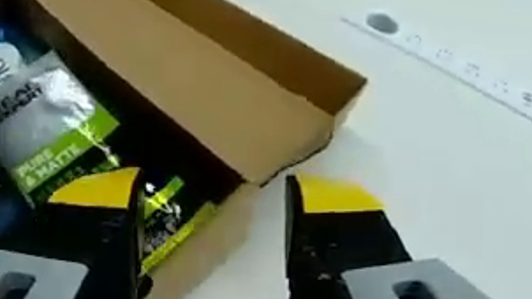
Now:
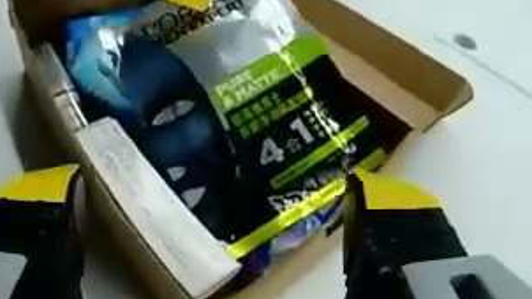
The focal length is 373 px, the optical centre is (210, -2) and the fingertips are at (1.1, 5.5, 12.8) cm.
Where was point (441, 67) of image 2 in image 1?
[334, 65]
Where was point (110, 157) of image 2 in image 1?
out of view
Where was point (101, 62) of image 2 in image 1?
out of view
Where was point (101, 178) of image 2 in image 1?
out of view
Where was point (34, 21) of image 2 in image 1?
out of view
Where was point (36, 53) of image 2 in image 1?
out of view
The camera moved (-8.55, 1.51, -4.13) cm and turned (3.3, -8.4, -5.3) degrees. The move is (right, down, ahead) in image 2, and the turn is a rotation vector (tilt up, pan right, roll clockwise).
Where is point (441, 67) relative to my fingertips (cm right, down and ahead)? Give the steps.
In image 1: (334, 65)
Lens distortion: too large to triangulate
Estimated depth ~ 30.0 cm
Right of the camera ~ 21.8 cm
Down from the camera ~ 6.5 cm
Offset = (right, down, depth) - fingertips = (21.8, 6.5, 30.0) - (1.1, 5.5, 12.8) = (20.7, 1.0, 17.2) cm
Between the fingers? no
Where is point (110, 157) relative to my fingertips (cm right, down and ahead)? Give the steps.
In image 1: out of view, so can't triangulate
Estimated depth ~ 18.5 cm
Right of the camera ~ -5.4 cm
Down from the camera ~ 8.6 cm
Offset = (right, down, depth) - fingertips = (-5.4, 8.6, 18.5) - (1.1, 5.5, 12.8) = (-6.5, 3.1, 5.7) cm
Between the fingers? no
